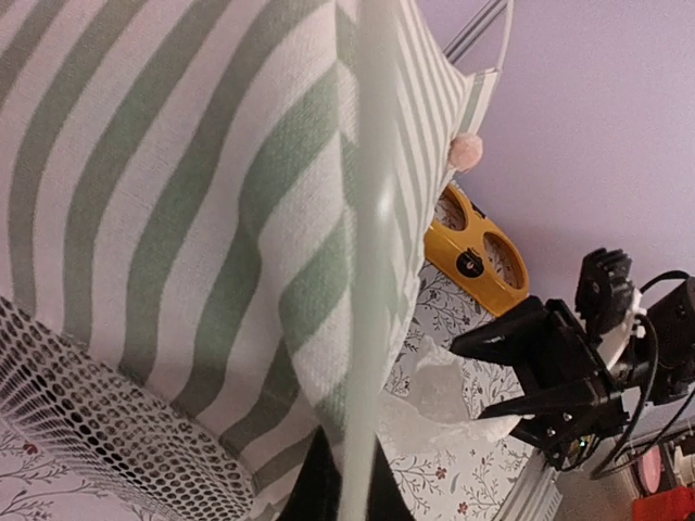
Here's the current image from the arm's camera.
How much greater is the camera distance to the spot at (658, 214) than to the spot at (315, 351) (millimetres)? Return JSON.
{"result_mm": 470}

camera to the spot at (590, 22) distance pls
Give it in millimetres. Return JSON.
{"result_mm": 522}

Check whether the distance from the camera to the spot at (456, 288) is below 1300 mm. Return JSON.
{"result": true}

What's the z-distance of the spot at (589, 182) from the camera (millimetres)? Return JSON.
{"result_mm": 629}

